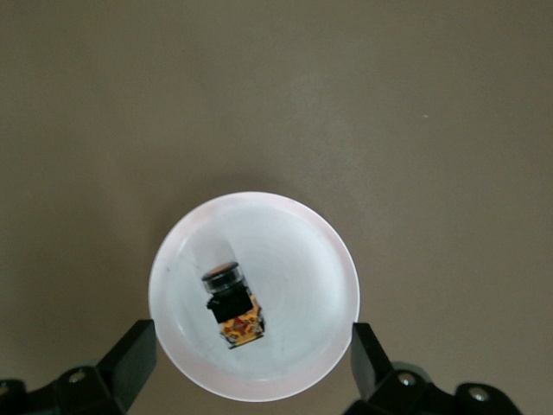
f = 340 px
Range to the plate at x=294, y=252 (centimetres)? Round it. Return JSON.

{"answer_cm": 30}

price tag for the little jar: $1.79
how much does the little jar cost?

$1.79

Camera-to-spot at pixel x=180, y=256 range (centimetres)? Round it. Return JSON.

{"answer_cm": 31}

Now find how far the spot at pixel x=180, y=256 is from the plate at x=294, y=252. Answer in centimetres. Round it. Return JSON.

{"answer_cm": 10}

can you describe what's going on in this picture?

a small bottle or jar with a dark top and an orange patterned lower part is lying on a round, pale plate. the plate sits on a plain brownish surface. two black gripper fingers reach in from the bottom corners, one on either side of the plate.

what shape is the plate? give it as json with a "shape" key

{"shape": "round"}

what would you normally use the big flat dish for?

serving or holding food

